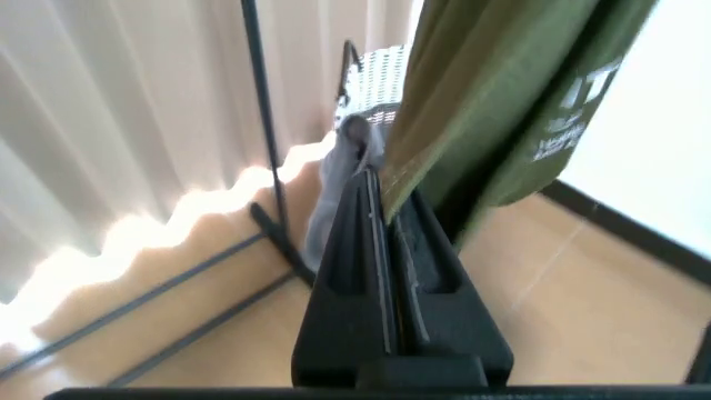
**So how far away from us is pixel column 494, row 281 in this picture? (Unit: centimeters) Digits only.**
94.0

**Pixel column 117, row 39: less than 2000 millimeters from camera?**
Yes.

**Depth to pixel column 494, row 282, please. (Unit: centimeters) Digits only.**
93.7

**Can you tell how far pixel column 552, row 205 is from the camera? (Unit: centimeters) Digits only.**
114.1

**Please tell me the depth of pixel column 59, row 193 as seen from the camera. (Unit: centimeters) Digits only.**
78.4

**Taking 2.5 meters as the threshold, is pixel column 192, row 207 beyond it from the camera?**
No.

